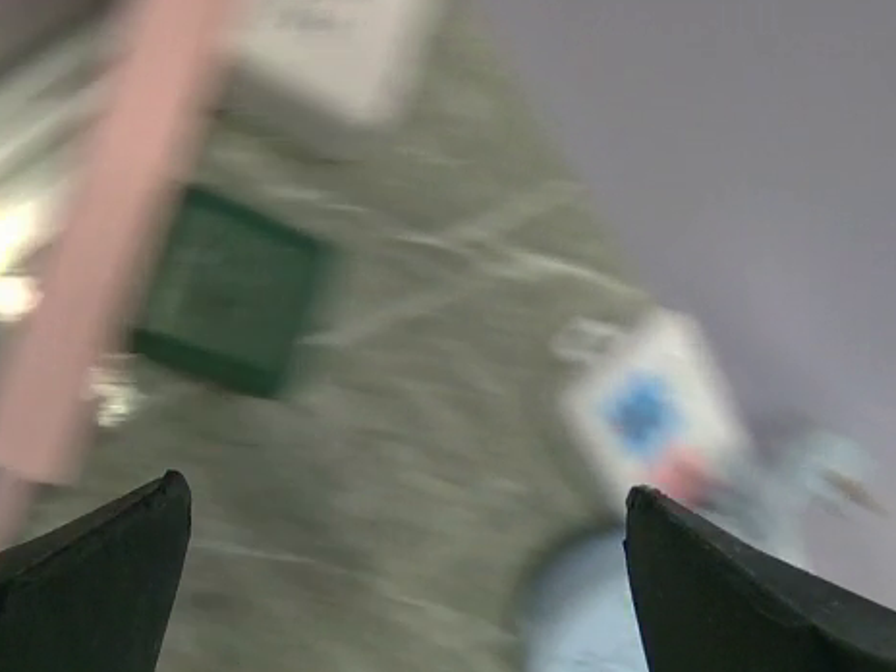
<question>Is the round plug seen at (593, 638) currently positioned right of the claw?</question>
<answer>yes</answer>
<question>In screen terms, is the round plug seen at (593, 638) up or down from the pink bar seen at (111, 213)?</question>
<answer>down</answer>
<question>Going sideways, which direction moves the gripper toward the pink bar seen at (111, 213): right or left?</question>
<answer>left</answer>
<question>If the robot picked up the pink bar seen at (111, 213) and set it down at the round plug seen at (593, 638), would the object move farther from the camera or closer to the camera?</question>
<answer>farther</answer>
